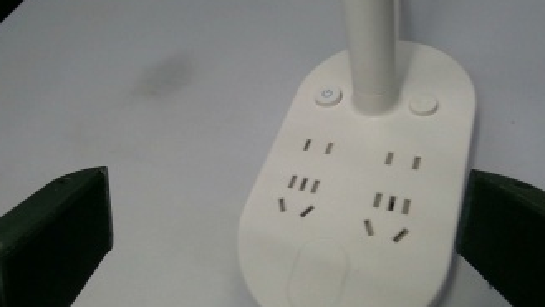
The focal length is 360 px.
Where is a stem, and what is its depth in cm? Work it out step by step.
Location: (368, 27)
Opposite edges: (347, 33), (398, 30)
Size in pixels = √((398 − 347)² + (33 − 30)²) = 51 px
Actual size ≈ 2.4 cm
Depth = focal length × actual size ÷ size in pixels = 360 × 2.4 ÷ 51 = 16.9 cm
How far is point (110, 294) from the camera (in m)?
0.22
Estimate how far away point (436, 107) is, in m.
0.18
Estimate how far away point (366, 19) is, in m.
0.15
